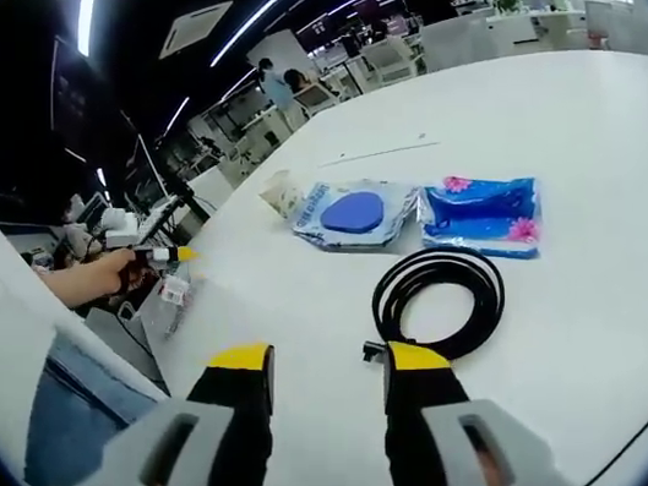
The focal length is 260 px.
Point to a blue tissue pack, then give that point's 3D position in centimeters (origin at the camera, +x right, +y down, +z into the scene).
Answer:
[482,220], at (16.4, -2.1, 23.0)

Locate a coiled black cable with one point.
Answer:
[440,299]

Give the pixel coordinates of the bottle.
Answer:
(168, 301)

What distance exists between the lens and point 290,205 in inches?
17.31

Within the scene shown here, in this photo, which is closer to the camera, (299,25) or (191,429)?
(191,429)

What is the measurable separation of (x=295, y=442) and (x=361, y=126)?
71.1 centimetres

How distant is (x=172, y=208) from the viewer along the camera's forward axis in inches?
28.67

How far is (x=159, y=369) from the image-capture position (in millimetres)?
360

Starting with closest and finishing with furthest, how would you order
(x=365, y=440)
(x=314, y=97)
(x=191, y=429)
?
(x=191, y=429) → (x=365, y=440) → (x=314, y=97)

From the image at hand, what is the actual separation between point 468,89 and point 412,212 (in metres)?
0.457

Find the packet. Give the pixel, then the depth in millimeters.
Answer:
(354, 213), 357 millimeters

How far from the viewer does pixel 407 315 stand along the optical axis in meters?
0.220

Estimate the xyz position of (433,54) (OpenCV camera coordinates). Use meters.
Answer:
(0.648, -1.098, 1.111)

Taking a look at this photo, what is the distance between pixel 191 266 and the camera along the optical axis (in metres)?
0.621

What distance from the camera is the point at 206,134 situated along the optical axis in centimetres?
472.2

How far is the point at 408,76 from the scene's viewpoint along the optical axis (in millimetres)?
2182

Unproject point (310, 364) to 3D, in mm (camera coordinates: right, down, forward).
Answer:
(-13, 121, 236)

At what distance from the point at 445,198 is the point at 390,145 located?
27.7cm

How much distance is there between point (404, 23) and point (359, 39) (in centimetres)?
73.0

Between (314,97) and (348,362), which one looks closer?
(348,362)

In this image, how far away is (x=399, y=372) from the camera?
0.085 meters
